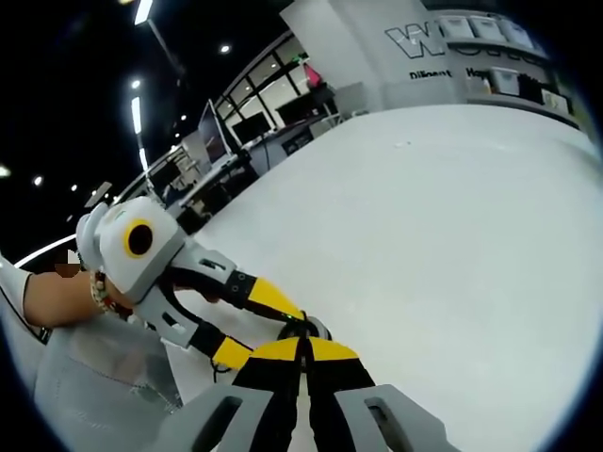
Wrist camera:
(1) Tell me the distance from the viewpoint to point [431, 150].
Solution: 30.0 centimetres
(2) Nearer to camera: point [318, 148], or point [298, 78]?
Solution: point [318, 148]
(3) Any idea how far point [141, 259] is from point [401, 226]?
Solution: 24.4 centimetres
(4) What is the Euclidean distance between point [318, 148] and point [431, 150]?
Solution: 41.0 centimetres
(5) I want the one farther from the camera, point [395, 157] or point [401, 226].
Solution: point [395, 157]
(6) Determine the distance from point [395, 157] to point [411, 137].
Solution: 12.7 centimetres
(7) I'd like the distance from the camera to point [141, 259].
Solution: 10.9 centimetres
(8) What is the depth value of point [411, 137]?
Solution: 38.3 centimetres
